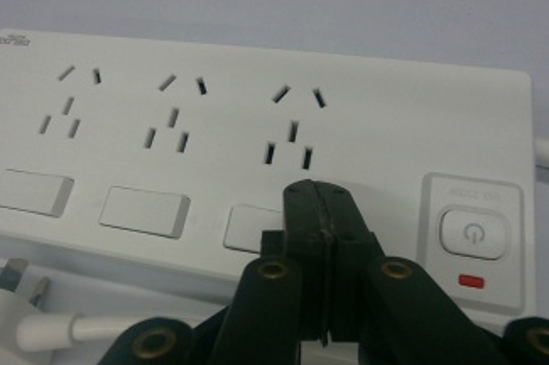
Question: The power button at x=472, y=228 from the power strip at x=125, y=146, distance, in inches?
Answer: 4.6

